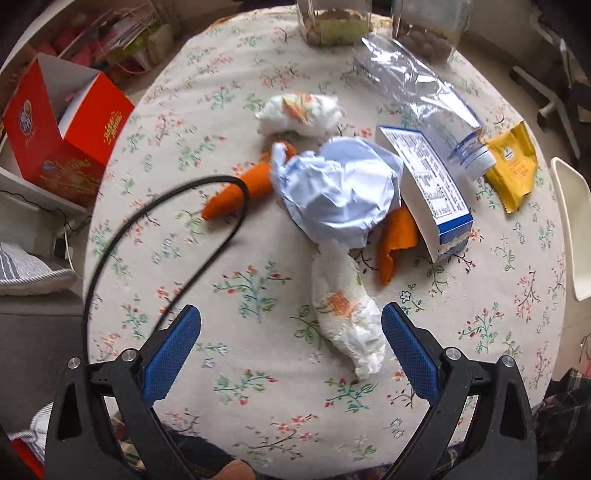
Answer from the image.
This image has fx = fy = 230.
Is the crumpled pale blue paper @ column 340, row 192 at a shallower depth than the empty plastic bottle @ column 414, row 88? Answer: Yep
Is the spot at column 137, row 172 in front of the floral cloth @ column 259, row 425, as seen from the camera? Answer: Nope
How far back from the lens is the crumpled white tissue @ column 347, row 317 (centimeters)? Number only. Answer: 13.6
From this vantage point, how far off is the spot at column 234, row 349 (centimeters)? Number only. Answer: 15.8
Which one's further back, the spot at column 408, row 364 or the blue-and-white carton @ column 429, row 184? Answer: blue-and-white carton @ column 429, row 184
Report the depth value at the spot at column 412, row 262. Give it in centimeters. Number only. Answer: 15.4
